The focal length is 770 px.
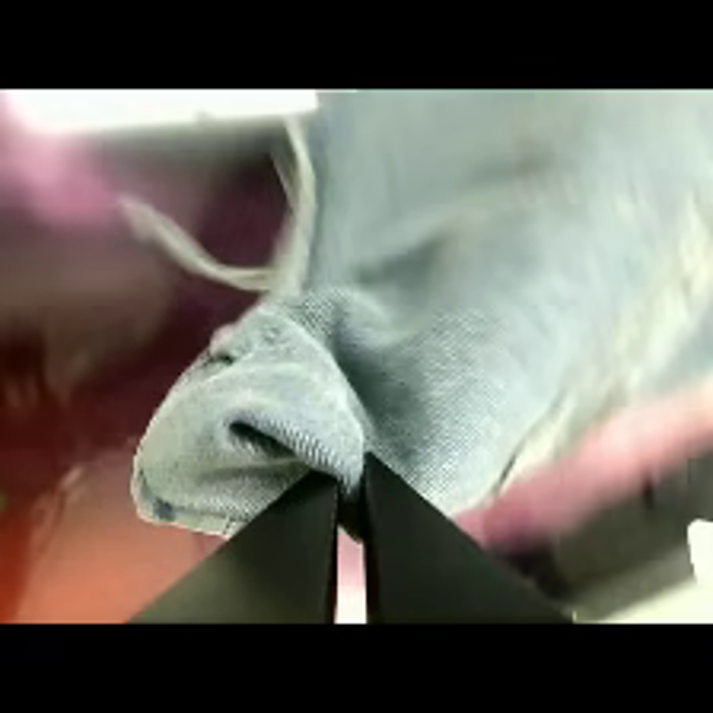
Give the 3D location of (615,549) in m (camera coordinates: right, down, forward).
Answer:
(0.155, 0.099, 0.418)

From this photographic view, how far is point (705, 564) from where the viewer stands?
0.442 metres

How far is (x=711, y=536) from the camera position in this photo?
441 millimetres

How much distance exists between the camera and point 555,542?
40.1 centimetres

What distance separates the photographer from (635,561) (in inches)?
16.66

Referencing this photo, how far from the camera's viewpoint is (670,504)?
43.0cm

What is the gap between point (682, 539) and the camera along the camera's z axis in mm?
436

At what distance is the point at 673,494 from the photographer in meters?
0.430

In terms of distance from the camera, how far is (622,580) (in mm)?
420

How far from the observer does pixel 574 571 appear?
40.8 cm
